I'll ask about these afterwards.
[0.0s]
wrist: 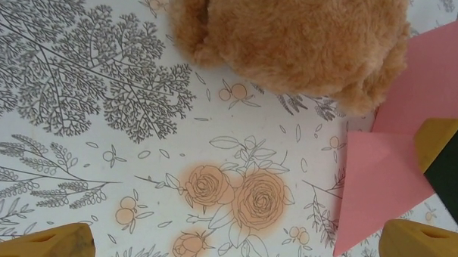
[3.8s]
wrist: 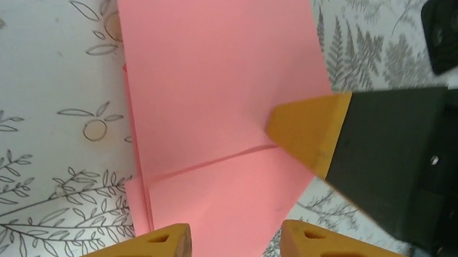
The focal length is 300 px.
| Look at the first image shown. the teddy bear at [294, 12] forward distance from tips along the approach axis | 81 millimeters |
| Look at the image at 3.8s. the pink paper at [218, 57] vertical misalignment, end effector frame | up by 41 millimeters |
